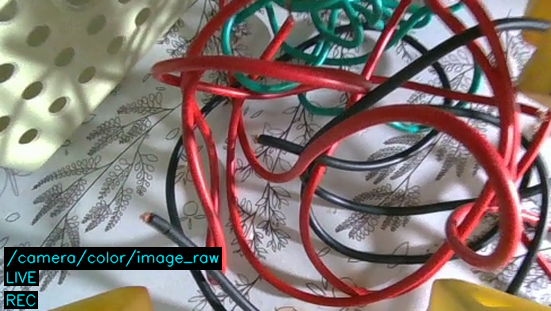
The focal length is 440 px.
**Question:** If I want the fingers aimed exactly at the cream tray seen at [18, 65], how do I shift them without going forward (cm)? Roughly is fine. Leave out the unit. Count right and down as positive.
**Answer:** -8, -4

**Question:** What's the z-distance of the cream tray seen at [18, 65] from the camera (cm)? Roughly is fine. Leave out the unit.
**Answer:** 13

